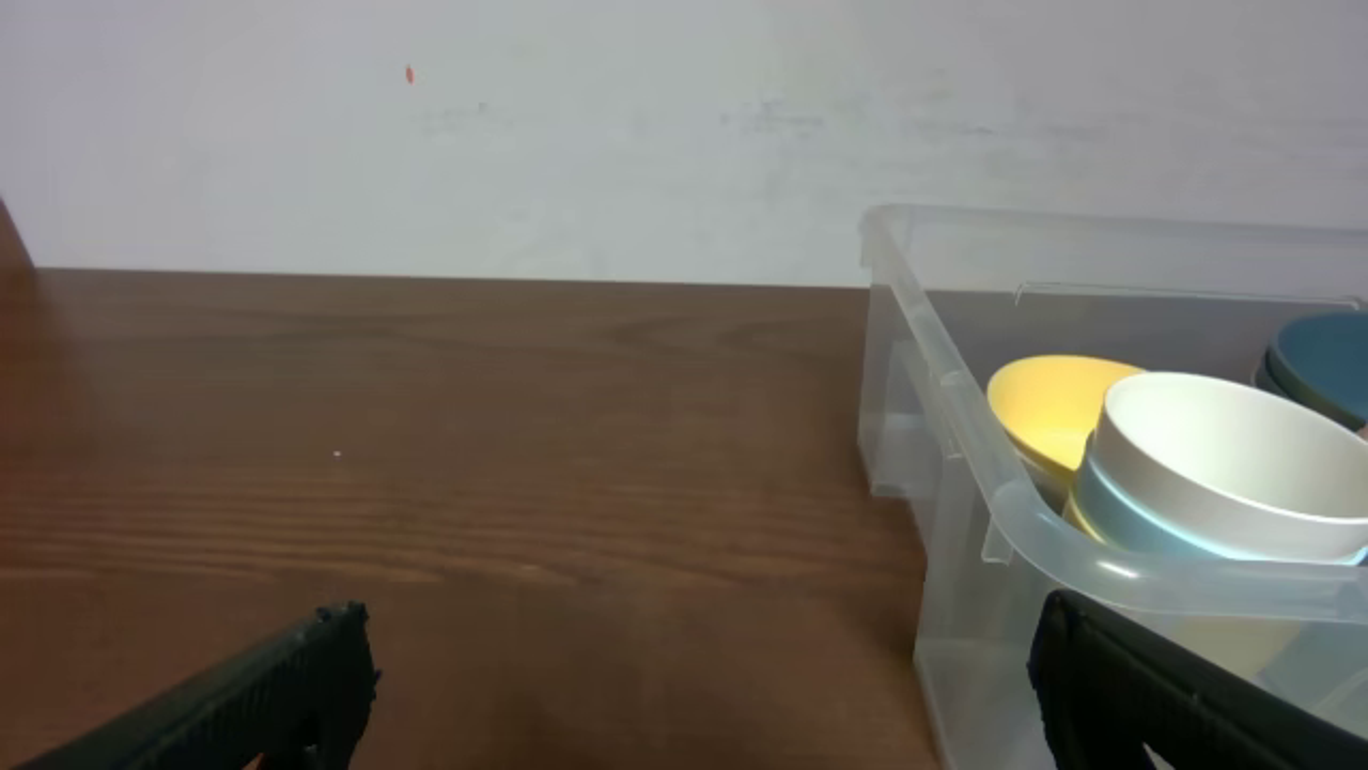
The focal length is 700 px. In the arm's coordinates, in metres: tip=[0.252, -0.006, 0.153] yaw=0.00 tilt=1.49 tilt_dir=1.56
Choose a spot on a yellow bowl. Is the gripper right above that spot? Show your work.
Yellow bowl: at (1048, 388)
Where the gripper would land: below the image
Gap right in the image ≈ 0.198 m
Gap up in the image ≈ 0.250 m
Image right, in the arm's axes = (cos(yaw), sin(yaw)) = (cos(0.00), sin(0.00)) = (1.000, 0.000)
Image up, in the arm's axes = (-sin(yaw), cos(yaw)) = (0.000, 1.000)
Move = gap right × image right + gap up × image up = 0.198 × (1.000, 0.000) + 0.250 × (0.000, 1.000) = (0.198, 0.250) m
Goal = tip + move = (0.252, -0.006) + (0.198, 0.250) = (0.450, 0.244) m
Length of the move = √(0.198² + 0.250²) = 0.319 m
Lined up (within 0.02 m)? 0.319 ≥ 0.02, so no
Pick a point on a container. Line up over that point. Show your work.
Container: at (1005, 287)
Where the gripper would land: below the image
Gap right in the image ≈ 0.188 m
Gap up in the image ≈ 0.306 m
Image right, in the arm's axes = (cos(yaw), sin(yaw)) = (cos(0.00), sin(0.00)) = (1.000, 0.000)
Image up, in the arm's axes = (-sin(yaw), cos(yaw)) = (0.000, 1.000)
Move = gap right × image right + gap up × image up = 0.188 × (1.000, 0.000) + 0.306 × (0.000, 1.000) = (0.188, 0.306) m
Goal = tip + move = (0.252, -0.006) + (0.188, 0.306) = (0.440, 0.300) m
Length of the move = √(0.188² + 0.306²) = 0.359 m
Lined up before the move (within 0.02 m)? 0.359 ≥ 0.02, so no
